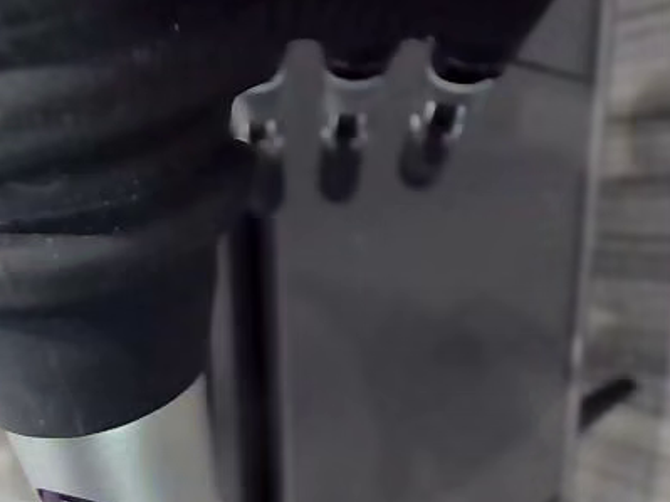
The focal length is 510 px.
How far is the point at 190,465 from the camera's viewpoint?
0.08 meters

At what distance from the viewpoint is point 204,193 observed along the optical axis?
0.200 ft

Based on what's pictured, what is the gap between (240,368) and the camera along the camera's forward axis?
0.872 feet

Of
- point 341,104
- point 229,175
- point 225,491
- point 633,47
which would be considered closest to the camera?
point 229,175

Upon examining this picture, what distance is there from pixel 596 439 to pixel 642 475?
0.194ft

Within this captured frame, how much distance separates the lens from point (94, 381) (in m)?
0.06

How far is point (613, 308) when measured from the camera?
62.2 cm

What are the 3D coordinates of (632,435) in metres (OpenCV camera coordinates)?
(0.356, 0.223, 0.624)

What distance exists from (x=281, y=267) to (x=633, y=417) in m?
0.55

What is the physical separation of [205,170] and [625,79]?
64.3 centimetres

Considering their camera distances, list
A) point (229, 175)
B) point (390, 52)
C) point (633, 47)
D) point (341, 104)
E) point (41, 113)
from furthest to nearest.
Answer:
point (633, 47)
point (341, 104)
point (390, 52)
point (229, 175)
point (41, 113)

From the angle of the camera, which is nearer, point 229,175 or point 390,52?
point 229,175

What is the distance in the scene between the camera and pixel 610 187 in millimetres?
609

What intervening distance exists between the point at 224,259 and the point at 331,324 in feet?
0.28

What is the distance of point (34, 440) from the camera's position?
0.218ft

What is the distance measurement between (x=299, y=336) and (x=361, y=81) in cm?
17.7

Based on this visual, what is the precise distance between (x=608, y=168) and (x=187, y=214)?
2.126 feet

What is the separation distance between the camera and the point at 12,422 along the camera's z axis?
0.07 meters

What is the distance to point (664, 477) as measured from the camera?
0.60 m

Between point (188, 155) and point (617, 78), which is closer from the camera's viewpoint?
point (188, 155)

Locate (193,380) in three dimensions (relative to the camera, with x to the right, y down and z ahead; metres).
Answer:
(-0.021, 0.020, 0.075)

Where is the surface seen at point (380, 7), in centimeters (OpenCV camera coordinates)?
(0.7, -3.6, 7.5)

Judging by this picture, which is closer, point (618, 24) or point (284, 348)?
point (284, 348)
